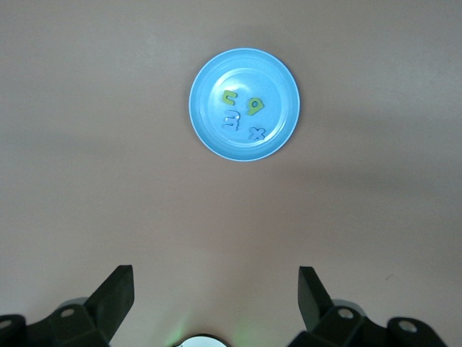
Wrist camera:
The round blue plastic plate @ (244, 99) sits 16.2 in from the gripper's fingertips.
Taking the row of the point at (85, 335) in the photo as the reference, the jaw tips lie above it.
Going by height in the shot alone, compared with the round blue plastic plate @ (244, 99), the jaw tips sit lower.
